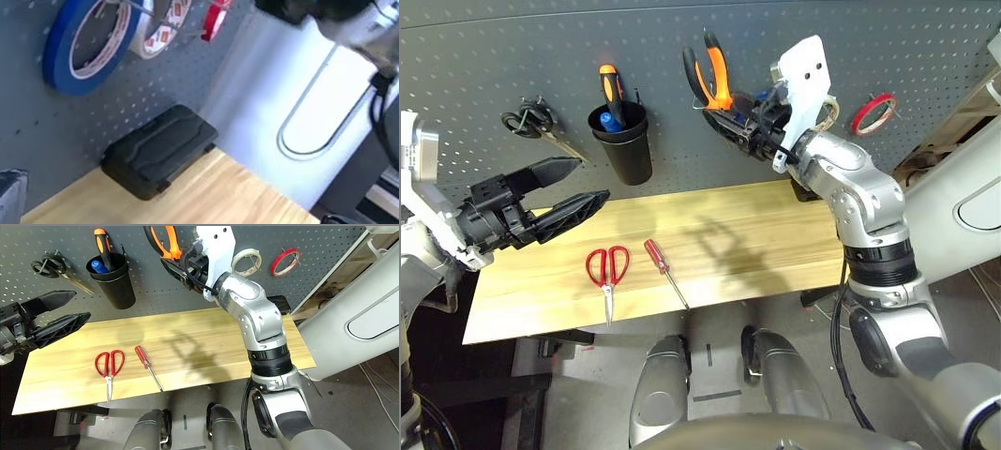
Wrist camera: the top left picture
- The black block near (159, 150) — depth? A rough figure will do.
- 27 inches.
- Grasp planning: width of the black block near (159, 150)? A rough figure will do.
- 3 inches.
